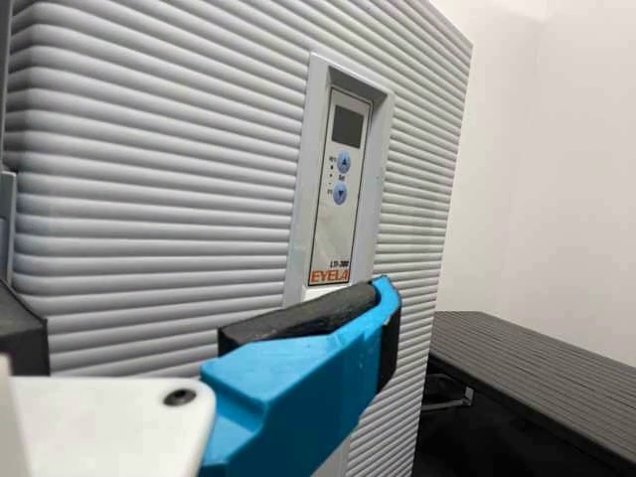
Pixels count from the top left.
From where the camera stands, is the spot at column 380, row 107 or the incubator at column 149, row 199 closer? Depth-wise, of the spot at column 380, row 107 and the incubator at column 149, row 199, the nearer is the incubator at column 149, row 199.
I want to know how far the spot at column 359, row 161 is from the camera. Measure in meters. From the viewpoint of this photo, the spot at column 359, row 161 is 0.287 meters away.
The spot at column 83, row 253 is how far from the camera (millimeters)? The spot at column 83, row 253 appears at a camera distance of 170 millimeters.
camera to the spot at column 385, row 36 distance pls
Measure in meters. Along the camera's viewing axis, the spot at column 385, row 36 is 0.284 meters out.
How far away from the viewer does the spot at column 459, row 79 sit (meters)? Along the camera's viewing axis, the spot at column 459, row 79 is 0.374 meters out.
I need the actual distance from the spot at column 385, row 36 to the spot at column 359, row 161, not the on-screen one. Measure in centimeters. The spot at column 385, row 36 and the spot at column 359, row 161 are 8.0 centimeters apart.
